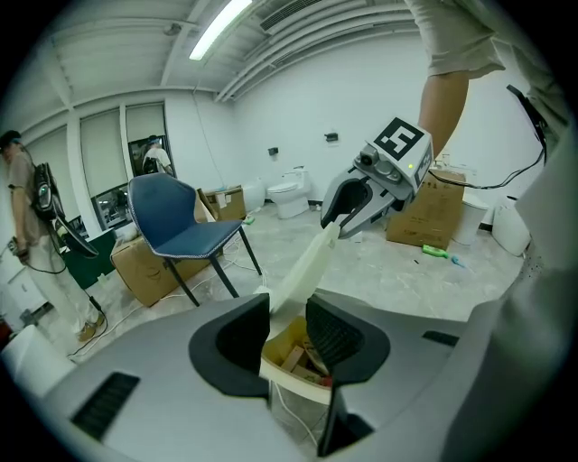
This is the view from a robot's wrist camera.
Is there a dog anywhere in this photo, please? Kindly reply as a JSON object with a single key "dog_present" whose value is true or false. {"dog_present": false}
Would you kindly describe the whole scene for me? This is a wide, fisheye view of a bright indoor room with white walls, a pale floor, and pipes and a long light overhead. A blue chair with dark legs, brown boxes and a white toilet stand on the floor, and a person wearing a backpack is at the left. In the foreground are dark gripper fingers, a pale elongated object and a handheld device with a black-and-white marker, with someone's arm at the right.
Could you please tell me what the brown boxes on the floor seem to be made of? They seem to be made of cardboard.
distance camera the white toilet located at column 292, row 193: 6.3 ft
